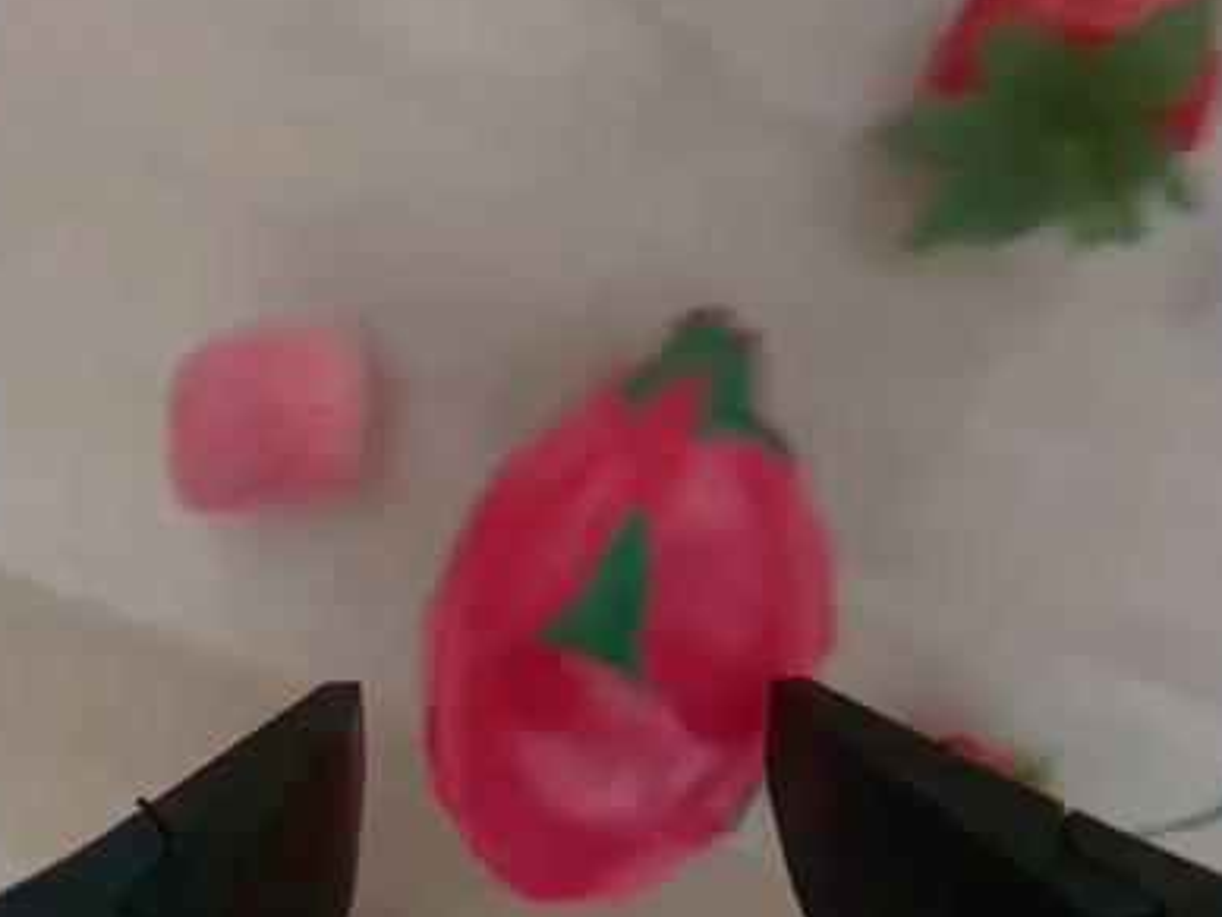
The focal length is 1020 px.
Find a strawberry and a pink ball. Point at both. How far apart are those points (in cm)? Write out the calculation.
Strawberry: at (1059, 121), depth ≈ 11.7 cm
Pink ball: at (266, 417), depth ≈ 13.4 cm
Difference across the image ≈ 10.0 cm
Depth difference = 13.4 − 11.7 = 1.7 cm
Distance = √(difference across the image² + depth difference²) = √(10.0² + 1.7²) = 10.1 cm
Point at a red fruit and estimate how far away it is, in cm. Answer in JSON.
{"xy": [631, 603], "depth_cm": 11.3}
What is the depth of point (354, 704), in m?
0.099
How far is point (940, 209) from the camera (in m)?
0.129
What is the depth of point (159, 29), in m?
0.150
